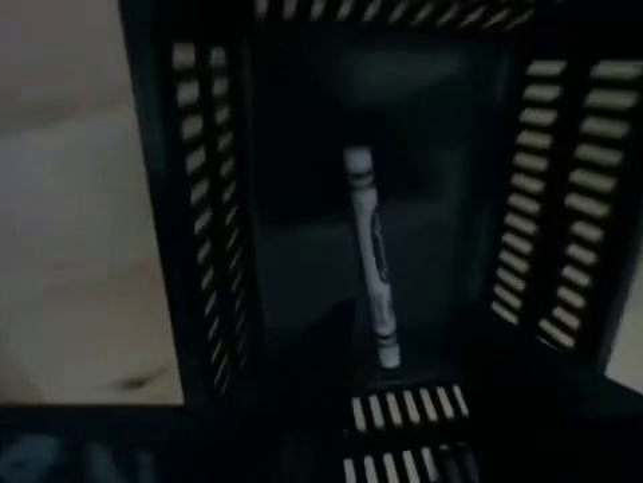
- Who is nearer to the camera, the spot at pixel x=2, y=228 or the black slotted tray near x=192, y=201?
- the black slotted tray near x=192, y=201
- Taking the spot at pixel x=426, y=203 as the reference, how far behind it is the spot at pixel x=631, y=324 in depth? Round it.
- 4 centimetres
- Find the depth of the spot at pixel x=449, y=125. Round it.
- 14 centimetres
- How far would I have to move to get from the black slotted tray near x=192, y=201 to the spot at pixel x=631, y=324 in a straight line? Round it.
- 19 centimetres
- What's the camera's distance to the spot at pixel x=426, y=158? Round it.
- 14 centimetres
